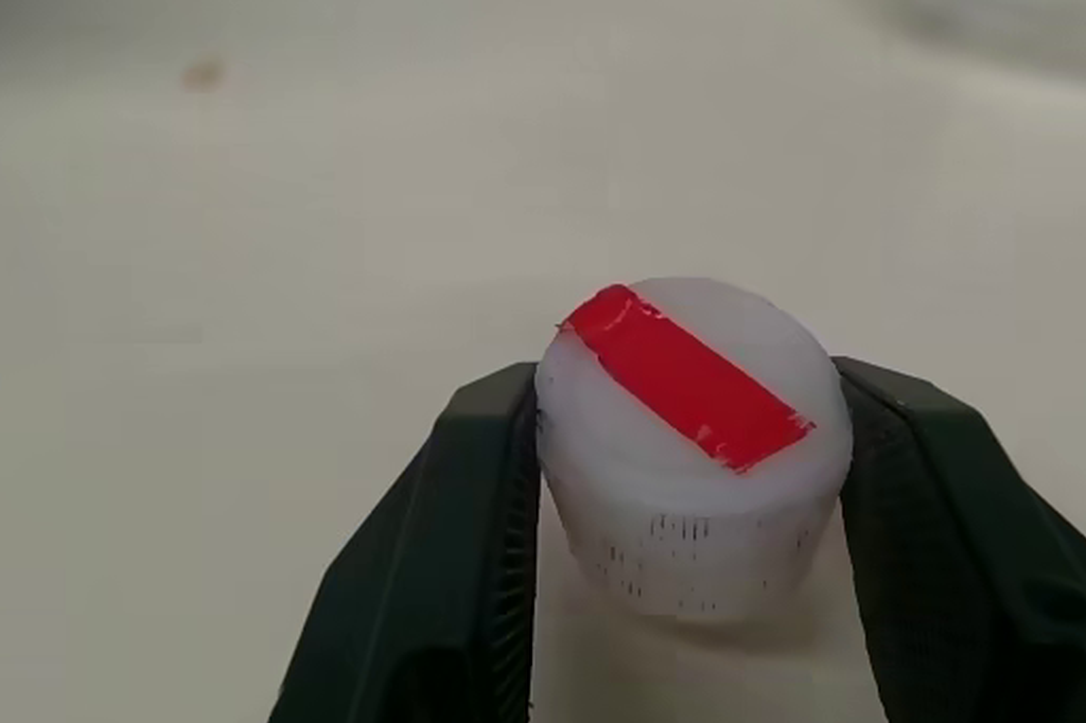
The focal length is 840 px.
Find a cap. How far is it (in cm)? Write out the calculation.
Location: (692, 435)
Endpoints: (694, 278), (694, 618)
Size in the image = 618 - 278 = 340 px
True size ≈ 3.6 cm
Distance = focal length * true size / size in the image = 840 * 3.6 / 340 = 8.9 cm
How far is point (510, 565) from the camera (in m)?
0.069
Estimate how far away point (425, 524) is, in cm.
6.8
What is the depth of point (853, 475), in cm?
8.7
